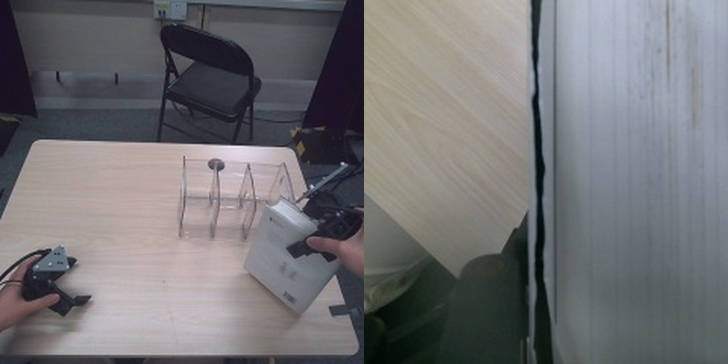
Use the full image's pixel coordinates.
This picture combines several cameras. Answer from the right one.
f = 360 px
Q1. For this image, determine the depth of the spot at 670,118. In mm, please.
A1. Around 61 millimetres

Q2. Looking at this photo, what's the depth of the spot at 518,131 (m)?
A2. Around 0.293 metres

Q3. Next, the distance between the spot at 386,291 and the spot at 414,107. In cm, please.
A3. Around 23.7 centimetres

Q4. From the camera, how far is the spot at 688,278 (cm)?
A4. Around 6.0 centimetres

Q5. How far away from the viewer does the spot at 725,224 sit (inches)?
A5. Around 2.3 inches

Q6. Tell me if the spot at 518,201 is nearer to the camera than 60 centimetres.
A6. Yes

